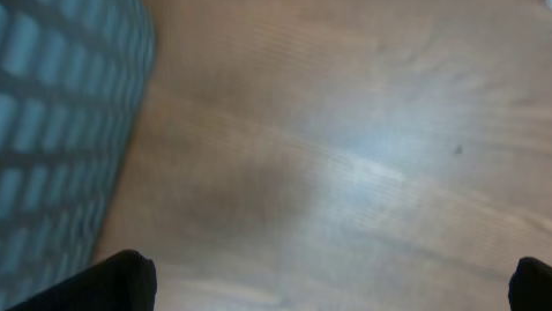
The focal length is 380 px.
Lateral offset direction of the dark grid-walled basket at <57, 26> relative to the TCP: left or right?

left

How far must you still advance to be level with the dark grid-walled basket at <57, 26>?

0.129 meters

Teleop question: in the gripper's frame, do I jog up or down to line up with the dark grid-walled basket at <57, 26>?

up

